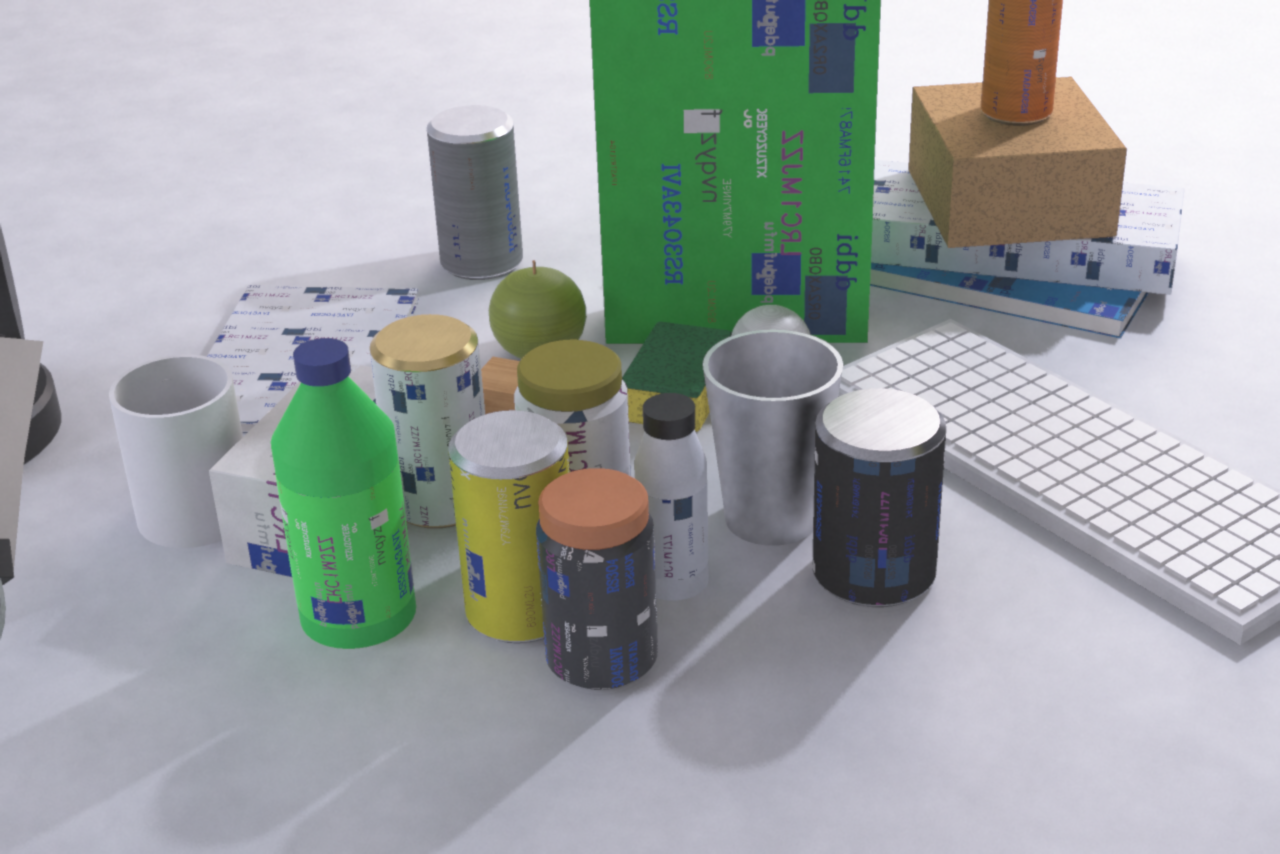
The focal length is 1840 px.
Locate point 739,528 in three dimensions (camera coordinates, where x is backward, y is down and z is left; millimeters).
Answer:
(-1135, 63, -61)

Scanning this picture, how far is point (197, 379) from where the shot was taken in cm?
116.6

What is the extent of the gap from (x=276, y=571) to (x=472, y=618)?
140 mm

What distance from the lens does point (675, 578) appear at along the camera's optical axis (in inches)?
42.52

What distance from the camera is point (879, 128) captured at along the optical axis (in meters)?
1.661

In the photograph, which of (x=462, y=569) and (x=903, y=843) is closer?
(x=903, y=843)

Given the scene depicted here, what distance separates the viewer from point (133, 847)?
3.059 ft

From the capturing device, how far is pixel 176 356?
45.62 inches

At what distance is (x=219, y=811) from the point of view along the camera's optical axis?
0.952 meters

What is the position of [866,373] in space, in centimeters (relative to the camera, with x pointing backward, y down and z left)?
(-126.8, -3.7, -15.6)

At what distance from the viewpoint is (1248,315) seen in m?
1.353

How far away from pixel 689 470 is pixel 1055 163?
1.430 feet

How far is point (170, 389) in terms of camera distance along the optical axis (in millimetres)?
1168

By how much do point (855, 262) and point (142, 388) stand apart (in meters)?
0.496

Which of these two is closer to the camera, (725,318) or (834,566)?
(834,566)

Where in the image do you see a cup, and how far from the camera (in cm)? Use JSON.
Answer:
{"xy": [769, 428], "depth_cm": 107.4}

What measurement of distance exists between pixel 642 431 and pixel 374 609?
0.882ft

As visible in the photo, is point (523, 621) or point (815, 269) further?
point (815, 269)
